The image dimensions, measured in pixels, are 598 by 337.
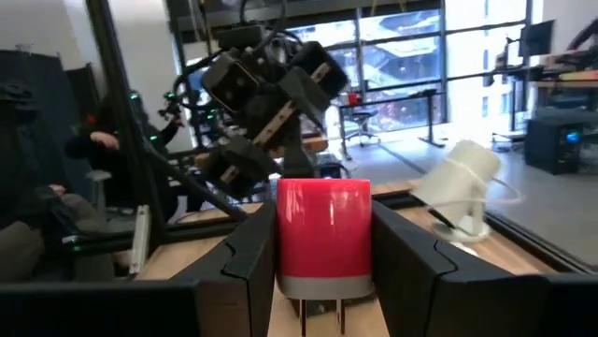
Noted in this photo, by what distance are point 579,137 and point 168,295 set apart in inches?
146.45

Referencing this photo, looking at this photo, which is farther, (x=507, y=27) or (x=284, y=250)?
(x=507, y=27)

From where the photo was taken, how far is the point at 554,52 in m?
3.27

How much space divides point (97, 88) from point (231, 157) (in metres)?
3.85

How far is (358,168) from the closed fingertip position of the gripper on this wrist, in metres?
3.45

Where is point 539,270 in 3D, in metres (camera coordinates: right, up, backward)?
(0.378, -0.163, -0.470)

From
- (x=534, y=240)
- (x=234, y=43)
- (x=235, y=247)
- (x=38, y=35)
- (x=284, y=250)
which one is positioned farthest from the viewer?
(x=38, y=35)

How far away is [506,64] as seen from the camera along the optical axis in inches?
138.67

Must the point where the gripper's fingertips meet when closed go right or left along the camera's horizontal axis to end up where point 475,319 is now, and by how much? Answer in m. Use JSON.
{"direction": "right", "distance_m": 0.019}

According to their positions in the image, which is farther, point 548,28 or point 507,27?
point 507,27

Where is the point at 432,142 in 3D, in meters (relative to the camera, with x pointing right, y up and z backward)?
(1.825, 0.311, -4.117)

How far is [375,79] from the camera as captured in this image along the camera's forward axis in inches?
165.84

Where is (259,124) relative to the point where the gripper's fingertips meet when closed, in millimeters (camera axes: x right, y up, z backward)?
(-52, 63, -221)

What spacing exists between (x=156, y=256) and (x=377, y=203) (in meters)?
0.70

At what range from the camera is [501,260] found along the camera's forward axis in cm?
50.5

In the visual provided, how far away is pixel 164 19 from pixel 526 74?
4000 mm

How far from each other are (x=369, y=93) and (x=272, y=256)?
4.40 m

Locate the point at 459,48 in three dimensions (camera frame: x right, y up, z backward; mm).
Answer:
(2175, 1576, -4061)

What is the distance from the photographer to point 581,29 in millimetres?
3175

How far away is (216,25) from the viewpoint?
398.7 centimetres

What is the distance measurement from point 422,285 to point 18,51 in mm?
3779

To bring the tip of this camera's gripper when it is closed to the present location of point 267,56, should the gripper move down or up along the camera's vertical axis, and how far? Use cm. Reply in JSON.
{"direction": "up", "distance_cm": 14.6}

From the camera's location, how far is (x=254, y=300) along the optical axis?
6.5 centimetres

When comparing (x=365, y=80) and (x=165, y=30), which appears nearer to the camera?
(x=165, y=30)

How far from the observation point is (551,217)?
212.6 cm

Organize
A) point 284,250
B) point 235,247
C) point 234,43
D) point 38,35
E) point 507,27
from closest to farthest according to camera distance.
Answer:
point 235,247 → point 284,250 → point 234,43 → point 38,35 → point 507,27

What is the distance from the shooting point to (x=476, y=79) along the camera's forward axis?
4122 millimetres
